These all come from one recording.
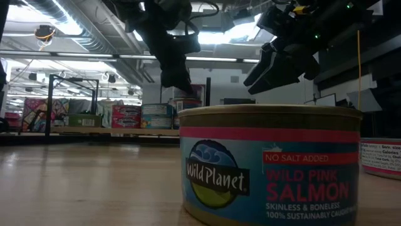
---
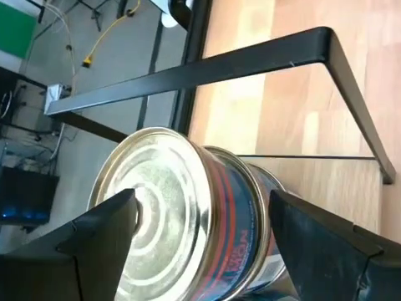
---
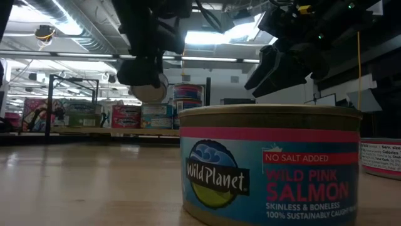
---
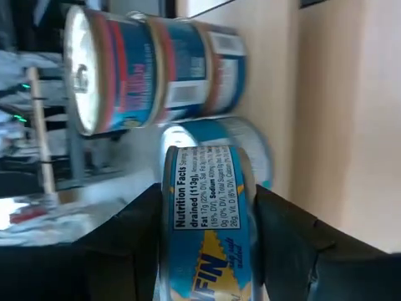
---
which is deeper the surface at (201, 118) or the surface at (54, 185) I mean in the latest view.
The surface at (54, 185) is more distant.
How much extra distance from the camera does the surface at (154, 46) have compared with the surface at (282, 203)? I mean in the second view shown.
The surface at (154, 46) is farther by 197.4 cm.
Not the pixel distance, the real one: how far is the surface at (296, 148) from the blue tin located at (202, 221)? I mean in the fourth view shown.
roughly 18.6 cm
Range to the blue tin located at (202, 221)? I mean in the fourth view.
The depth is 8.5 cm.
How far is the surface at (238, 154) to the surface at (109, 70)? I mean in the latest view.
approx 9.6 cm
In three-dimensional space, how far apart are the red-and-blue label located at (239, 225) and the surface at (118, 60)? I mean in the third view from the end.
Looks like 249.9 cm.
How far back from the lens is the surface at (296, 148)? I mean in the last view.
That's 24.8 cm.
